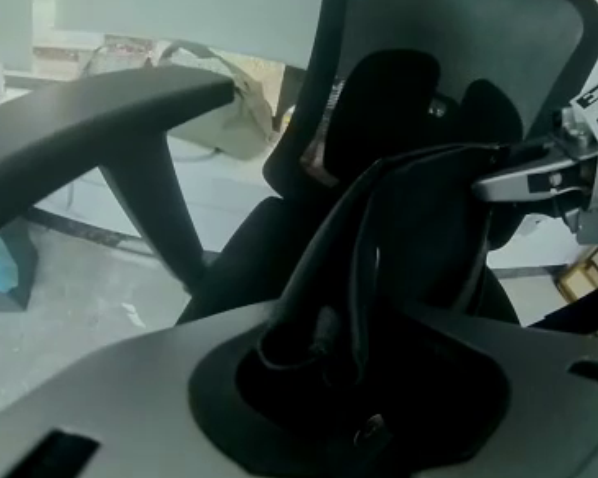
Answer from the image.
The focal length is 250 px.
camera to the point at (x=261, y=149) distance pls
1. 24.5 in
2. 46.9 in
1. 24.5 in
What's the straight distance from the point at (x=261, y=149) over to the point at (x=323, y=20)?
1. 15.3 in
2. 23.0 in
1. 15.3 in
Depth reading at the point at (x=557, y=256)?
1. 6.2 in
2. 20.7 in
3. 11.3 in
4. 37.8 in
4. 37.8 in
Work out how far the point at (x=144, y=56) is from the camera's viewpoint.
1. 9.6 in
2. 2.2 in
3. 4.6 in
4. 19.8 in
4. 19.8 in
The point at (x=323, y=20) and the point at (x=282, y=38): which of them is farther from the lens?
1. the point at (x=282, y=38)
2. the point at (x=323, y=20)
1. the point at (x=282, y=38)
